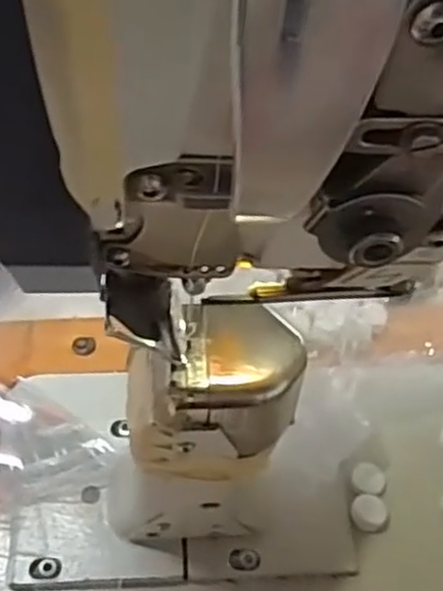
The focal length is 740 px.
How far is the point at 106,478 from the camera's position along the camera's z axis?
1.443ft

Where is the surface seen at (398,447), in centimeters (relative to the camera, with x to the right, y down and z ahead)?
(11.4, 9.8, 47.5)

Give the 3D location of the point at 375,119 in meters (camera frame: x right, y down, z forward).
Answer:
(0.032, -0.037, 0.156)

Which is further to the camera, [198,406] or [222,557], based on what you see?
[222,557]

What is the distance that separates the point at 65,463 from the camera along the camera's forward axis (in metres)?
0.441

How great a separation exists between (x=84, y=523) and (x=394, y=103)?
1.133 ft

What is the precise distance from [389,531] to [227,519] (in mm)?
103

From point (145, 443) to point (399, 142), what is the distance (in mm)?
202

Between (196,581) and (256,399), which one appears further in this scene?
(196,581)

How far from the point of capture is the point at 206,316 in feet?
1.037

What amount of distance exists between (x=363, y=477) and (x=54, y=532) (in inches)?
7.44

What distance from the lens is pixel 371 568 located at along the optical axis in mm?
430

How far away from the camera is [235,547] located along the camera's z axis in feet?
1.401

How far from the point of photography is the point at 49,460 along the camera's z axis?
0.441 metres

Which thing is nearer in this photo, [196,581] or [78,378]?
[196,581]

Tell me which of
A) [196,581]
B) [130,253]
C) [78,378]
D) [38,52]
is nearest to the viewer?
[38,52]

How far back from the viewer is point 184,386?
298 millimetres

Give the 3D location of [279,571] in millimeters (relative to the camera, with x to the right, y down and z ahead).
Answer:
(33, 159, 423)

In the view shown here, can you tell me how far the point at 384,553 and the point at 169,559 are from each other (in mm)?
127

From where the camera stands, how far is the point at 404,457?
1.547 ft

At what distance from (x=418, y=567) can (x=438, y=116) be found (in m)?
0.348

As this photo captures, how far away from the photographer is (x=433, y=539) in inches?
17.42

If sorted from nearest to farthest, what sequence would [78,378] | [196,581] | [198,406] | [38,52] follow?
[38,52] → [198,406] → [196,581] → [78,378]
